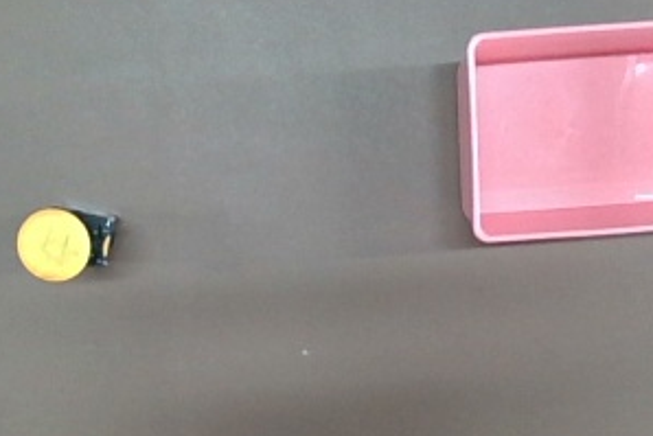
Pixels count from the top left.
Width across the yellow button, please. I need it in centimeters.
~3.8 centimeters.
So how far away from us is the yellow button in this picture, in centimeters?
~45.1 centimeters.
